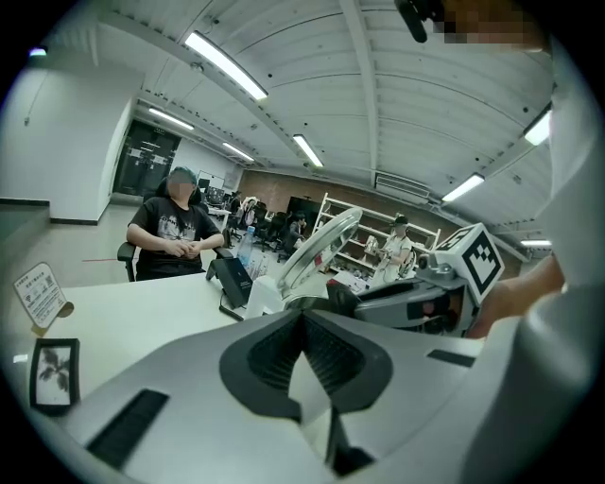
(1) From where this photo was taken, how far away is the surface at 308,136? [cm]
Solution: 272.4 cm
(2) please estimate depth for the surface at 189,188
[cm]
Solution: 76.8 cm
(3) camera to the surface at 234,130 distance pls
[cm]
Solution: 313.8 cm
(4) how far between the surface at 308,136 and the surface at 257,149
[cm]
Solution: 233.2 cm
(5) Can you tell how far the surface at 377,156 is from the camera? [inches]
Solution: 99.6 in
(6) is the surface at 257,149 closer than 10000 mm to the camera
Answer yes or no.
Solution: yes
